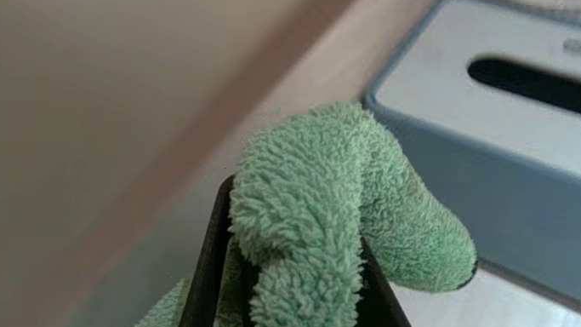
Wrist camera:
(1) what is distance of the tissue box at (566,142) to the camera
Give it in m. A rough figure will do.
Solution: 0.26
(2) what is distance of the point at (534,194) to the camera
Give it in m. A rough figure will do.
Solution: 0.27
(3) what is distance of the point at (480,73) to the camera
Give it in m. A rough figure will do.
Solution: 0.30
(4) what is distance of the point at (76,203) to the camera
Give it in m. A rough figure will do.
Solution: 0.15
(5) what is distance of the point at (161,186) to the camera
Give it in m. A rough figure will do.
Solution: 0.18
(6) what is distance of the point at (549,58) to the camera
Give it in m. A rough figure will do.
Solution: 0.31
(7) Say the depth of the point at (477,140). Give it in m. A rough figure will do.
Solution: 0.27
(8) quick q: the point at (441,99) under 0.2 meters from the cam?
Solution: no
